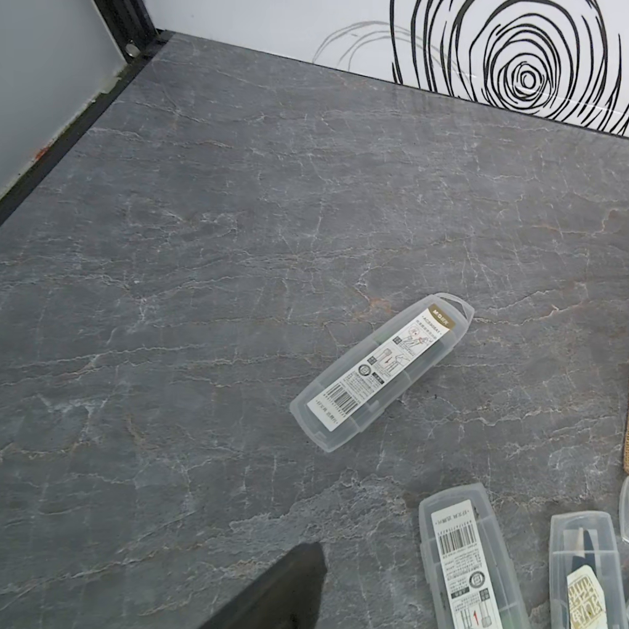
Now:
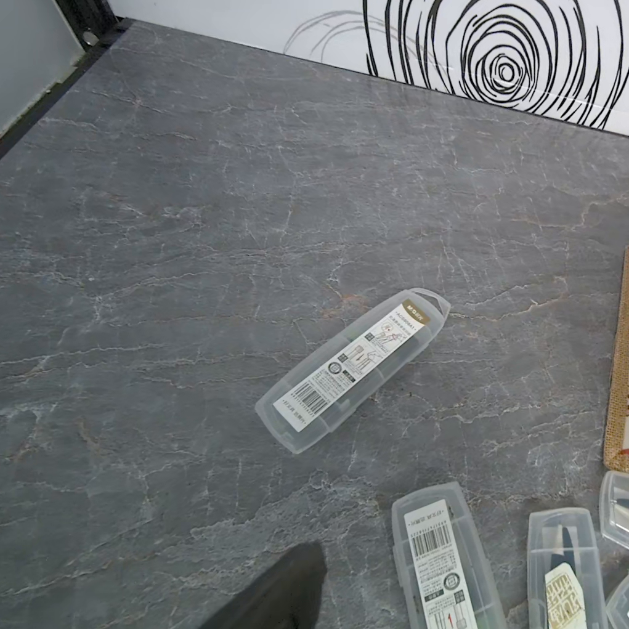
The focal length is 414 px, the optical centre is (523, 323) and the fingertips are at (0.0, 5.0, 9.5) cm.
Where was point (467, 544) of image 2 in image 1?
[492, 544]
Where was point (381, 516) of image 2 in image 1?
[408, 514]
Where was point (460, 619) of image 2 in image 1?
[485, 616]
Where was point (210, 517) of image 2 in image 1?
[247, 511]
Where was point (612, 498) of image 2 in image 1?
out of view
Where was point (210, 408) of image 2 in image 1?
[247, 406]
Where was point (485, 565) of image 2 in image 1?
[508, 564]
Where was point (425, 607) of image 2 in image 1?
[451, 603]
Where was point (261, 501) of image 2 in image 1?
[295, 497]
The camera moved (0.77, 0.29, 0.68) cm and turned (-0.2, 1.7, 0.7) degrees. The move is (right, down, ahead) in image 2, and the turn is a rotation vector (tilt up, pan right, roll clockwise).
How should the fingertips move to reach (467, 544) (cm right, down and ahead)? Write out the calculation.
Match in image 1: (492, 544)
Lens distortion: small
With the camera's turn undone = (492, 544) rotated by (0.2, -1.7, -0.7) degrees = (482, 543)
Shift in x = 482 - 467 = 15 px
Pixels from centre = 482 - 523 = -41 px
Depth = (focal length * move right - pixels from centre * move ahead) / shift = (414 * 0.77 - (-41) * 0.68) / 15 = (318.78 - (-27.88)) / 15 = 346.66 / 15 = 23.1 cm
Right of the camera: about -3.1 cm
Down from the camera: about 11.5 cm
Offset = (right, down, depth) - fingertips = (-3.1, 11.5, 23.1) - (0.0, 5.0, 9.5) = (-3.1, 6.5, 13.6) cm
Between the fingers? no
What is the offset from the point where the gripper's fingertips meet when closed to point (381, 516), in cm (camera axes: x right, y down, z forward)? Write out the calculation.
Match in image 1: (408, 514)
Lens distortion: small
With the camera's turn undone = (408, 514) rotated by (0.2, -1.7, -0.7) degrees = (397, 515)
Shift in x = 397 - 381 = 16 px
Pixels from centre = 397 - 523 = -126 px
Depth = (focal length * move right - pixels from centre * move ahead) / shift = (414 * 0.77 - (-126) * 0.68) / 16 = (318.78 - (-85.68)) / 16 = 404.46 / 16 = 25.3 cm
Right of the camera: about -8.7 cm
Down from the camera: about 11.0 cm
Offset = (right, down, depth) - fingertips = (-8.7, 11.0, 25.3) - (0.0, 5.0, 9.5) = (-8.7, 6.0, 15.8) cm
Between the fingers? no
